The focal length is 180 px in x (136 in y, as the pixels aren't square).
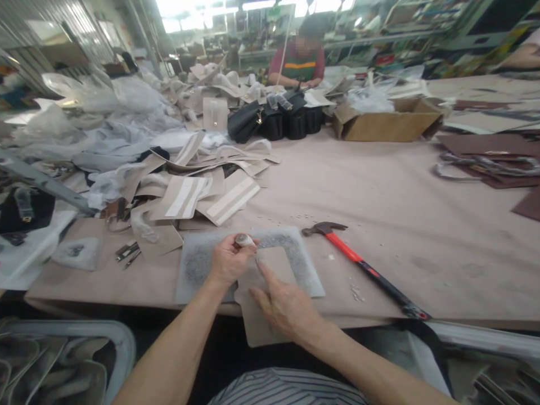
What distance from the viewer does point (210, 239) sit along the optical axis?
443mm

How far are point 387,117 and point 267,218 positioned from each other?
687 millimetres

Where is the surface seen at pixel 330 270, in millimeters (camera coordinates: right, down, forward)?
(127, 202, 438)

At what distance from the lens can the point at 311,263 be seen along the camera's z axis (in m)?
0.426

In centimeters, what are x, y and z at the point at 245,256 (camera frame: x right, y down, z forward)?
(-4.7, 13.6, 33.7)

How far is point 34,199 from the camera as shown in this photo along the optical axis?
40.8cm

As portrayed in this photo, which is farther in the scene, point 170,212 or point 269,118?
point 269,118

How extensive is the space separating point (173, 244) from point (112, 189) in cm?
37.0

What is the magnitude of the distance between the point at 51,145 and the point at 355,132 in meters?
1.328

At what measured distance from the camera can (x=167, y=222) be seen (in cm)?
42.8

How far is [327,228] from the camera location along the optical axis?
51.4 cm

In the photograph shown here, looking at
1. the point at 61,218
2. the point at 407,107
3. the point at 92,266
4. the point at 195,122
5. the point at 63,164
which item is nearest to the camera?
the point at 92,266

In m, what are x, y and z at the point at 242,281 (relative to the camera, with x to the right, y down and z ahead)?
(-0.058, 0.219, 0.366)

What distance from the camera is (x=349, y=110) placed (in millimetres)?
804

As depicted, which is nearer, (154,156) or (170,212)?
(170,212)

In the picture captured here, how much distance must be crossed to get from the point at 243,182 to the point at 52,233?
596mm

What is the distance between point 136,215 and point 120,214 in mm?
183

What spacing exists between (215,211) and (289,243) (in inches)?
8.69

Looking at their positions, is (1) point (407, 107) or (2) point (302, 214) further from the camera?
(1) point (407, 107)

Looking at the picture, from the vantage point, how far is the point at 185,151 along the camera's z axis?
0.673m

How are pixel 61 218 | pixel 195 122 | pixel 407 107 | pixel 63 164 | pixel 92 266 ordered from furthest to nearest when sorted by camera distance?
1. pixel 407 107
2. pixel 195 122
3. pixel 63 164
4. pixel 61 218
5. pixel 92 266

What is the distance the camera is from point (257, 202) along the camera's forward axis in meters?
0.582

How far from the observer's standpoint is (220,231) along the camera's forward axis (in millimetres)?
476
